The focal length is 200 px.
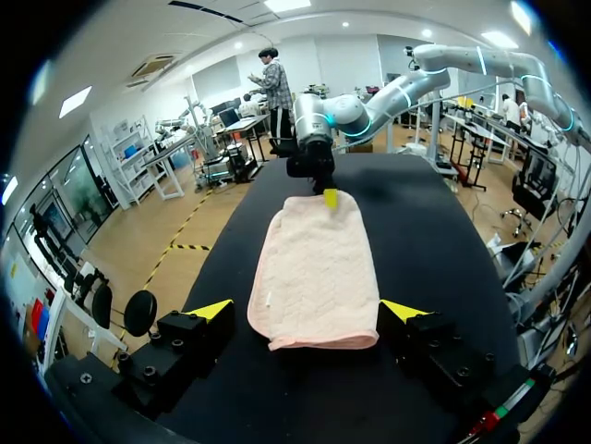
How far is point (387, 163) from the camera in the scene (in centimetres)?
65.0

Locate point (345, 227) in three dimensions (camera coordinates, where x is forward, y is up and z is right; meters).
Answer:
(0.402, 0.005, 0.087)

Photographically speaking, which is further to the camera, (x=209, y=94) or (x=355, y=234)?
(x=209, y=94)

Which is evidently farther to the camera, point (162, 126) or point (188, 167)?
point (188, 167)

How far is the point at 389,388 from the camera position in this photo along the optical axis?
184mm

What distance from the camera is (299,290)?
32.1cm

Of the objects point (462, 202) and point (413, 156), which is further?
point (462, 202)

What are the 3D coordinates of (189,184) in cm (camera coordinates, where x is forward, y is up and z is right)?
(269.5, 72.1, -182.5)

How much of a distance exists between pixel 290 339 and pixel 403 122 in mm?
4755

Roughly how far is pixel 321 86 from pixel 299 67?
2.671 ft

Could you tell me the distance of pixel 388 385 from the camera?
0.616 feet

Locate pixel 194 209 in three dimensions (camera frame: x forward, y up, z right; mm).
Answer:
(2099, 243, -1324)

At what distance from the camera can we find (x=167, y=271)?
4.629 ft

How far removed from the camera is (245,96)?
11.651 ft

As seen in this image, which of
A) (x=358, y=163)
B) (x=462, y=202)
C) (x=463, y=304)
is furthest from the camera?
(x=462, y=202)

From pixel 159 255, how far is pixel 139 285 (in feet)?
1.26

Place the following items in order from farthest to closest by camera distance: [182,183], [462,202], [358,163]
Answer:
[182,183]
[462,202]
[358,163]

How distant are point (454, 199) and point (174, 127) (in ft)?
9.25

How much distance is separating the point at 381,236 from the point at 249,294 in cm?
29.4

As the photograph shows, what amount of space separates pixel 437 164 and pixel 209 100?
16.739 ft

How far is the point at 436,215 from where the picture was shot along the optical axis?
418mm

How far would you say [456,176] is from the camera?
69.96 inches

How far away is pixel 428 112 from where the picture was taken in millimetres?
2228
